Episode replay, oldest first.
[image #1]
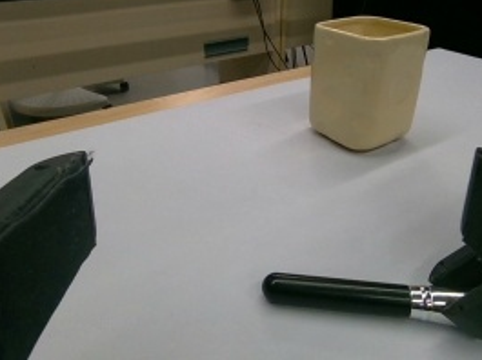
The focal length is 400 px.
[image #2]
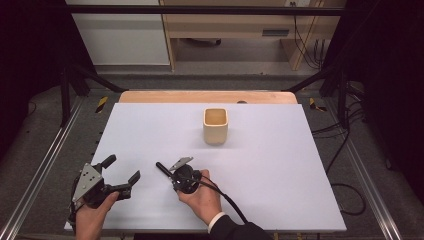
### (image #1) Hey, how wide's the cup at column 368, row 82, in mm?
99 mm.

